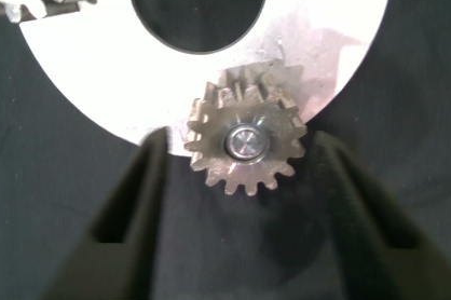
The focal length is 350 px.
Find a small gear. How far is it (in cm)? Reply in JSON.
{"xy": [247, 128], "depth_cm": 11.8}
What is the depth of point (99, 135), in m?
0.16
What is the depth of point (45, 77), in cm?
14.5
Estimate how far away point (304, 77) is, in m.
0.14
